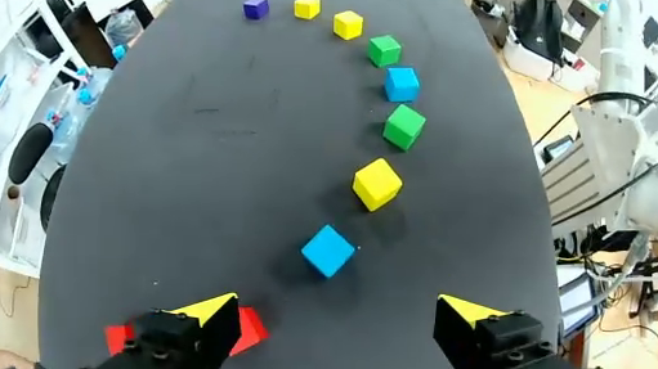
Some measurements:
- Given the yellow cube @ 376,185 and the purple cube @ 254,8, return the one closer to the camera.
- the yellow cube
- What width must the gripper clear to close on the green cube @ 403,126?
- 3.5 centimeters
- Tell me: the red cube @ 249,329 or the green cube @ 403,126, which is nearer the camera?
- the red cube
